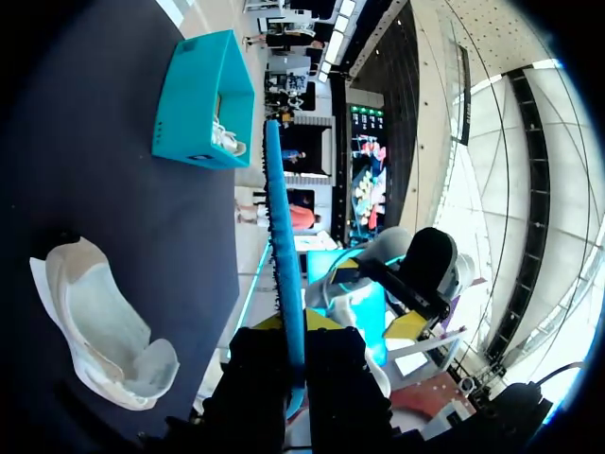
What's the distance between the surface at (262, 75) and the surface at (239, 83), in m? ~6.212 m
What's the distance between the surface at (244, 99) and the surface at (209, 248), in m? ~0.551 m
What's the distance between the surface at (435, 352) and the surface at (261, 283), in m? ~4.698 m
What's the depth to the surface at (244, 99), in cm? ~59.2 cm
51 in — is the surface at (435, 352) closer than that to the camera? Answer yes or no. no
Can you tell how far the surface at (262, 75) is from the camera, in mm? ~4766 mm
